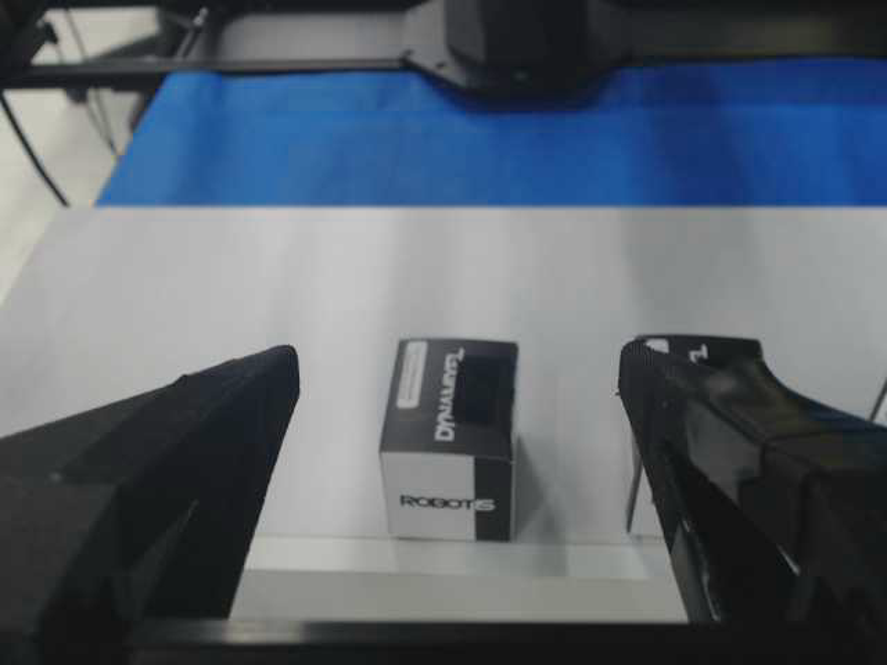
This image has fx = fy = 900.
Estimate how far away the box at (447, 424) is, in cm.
35.0
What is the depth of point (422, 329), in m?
0.444
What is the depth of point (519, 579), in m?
0.341
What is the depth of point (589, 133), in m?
0.703
